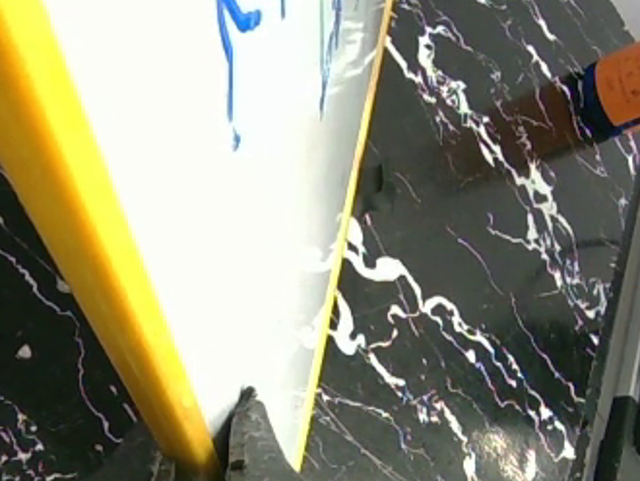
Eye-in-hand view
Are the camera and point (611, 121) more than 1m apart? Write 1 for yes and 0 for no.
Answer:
0
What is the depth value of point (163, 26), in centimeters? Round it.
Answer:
8cm.
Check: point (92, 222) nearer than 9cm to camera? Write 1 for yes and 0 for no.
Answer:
1
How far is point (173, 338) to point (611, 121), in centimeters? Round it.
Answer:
53cm.
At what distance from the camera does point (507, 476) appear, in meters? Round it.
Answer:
0.39m.
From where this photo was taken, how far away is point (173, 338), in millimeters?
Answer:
91mm.
